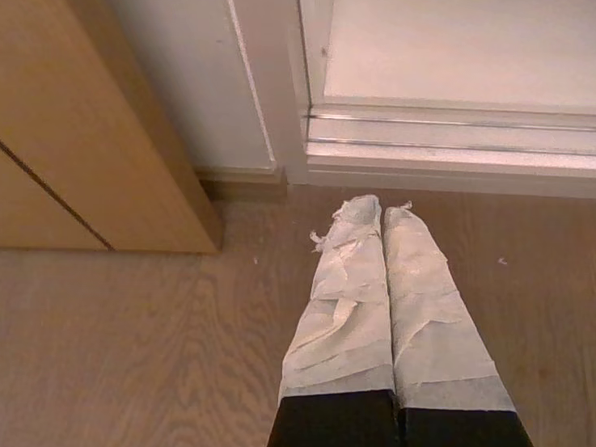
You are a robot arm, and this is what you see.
the floor seen at (51, 362) depth (from camera) - 749 mm
point (231, 394) ↔ the floor seen at (51, 362) distance - 263 mm
straight-line distance point (518, 93) to point (197, 216) - 513 mm
Euclidean point (461, 50)–point (327, 48) - 215 mm
point (2, 295) range from camera - 799 mm
